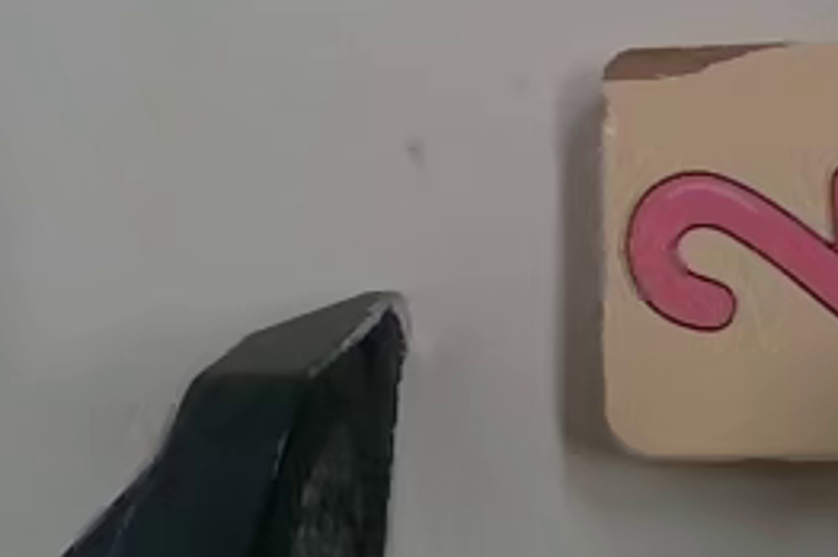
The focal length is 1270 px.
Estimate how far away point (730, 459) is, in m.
0.10
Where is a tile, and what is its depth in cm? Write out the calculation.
Location: (772, 324)
Opposite edges: (777, 46), (777, 459)
Size in the image = 459 - 46 = 413 px
Physical size ≈ 3.5 cm
Distance = focal length · physical size / size in the image = 1270 · 3.5 / 413 = 10.8 cm
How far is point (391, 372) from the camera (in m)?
0.10
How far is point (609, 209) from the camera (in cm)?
10.6
